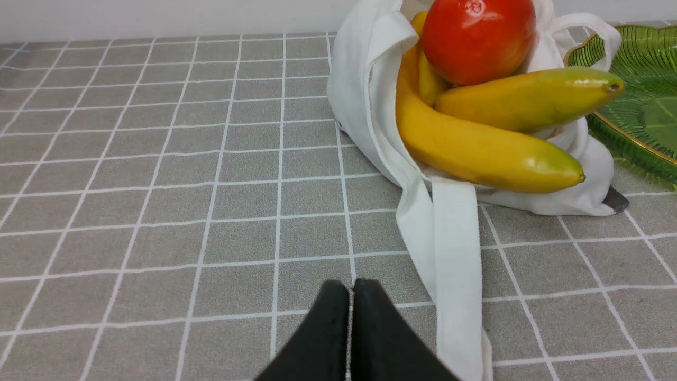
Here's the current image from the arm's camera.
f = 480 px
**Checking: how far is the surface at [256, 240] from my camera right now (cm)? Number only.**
31

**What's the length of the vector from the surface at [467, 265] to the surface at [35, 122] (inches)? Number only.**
15

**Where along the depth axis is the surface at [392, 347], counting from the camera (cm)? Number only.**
8

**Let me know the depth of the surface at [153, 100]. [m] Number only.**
0.43

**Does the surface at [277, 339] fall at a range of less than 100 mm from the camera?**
No

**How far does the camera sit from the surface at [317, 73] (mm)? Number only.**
466

